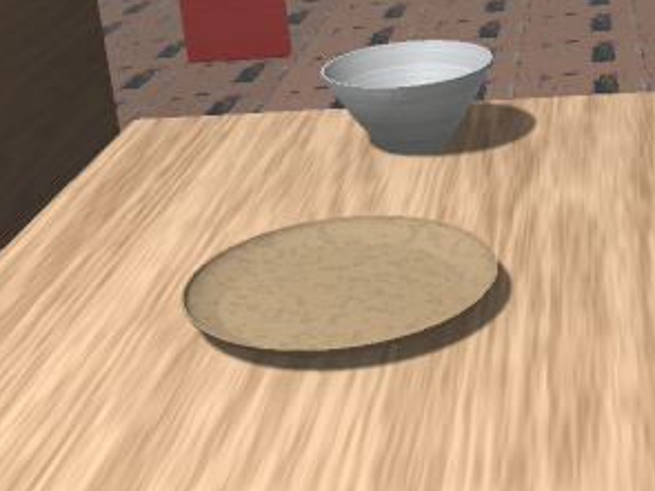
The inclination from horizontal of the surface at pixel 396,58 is 63 deg.
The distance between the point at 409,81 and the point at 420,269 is 8.9 inches.
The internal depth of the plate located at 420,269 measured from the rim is 0.3 inches.
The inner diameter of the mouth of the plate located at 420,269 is 5.4 inches.
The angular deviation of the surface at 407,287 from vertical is 90 deg.
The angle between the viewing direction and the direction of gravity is 67 deg.
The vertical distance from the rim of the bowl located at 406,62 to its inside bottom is 1.9 inches.
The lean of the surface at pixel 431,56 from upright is 27 deg.
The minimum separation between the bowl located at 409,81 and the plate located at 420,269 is 3.8 inches.
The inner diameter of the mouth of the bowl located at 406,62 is 3.8 inches.
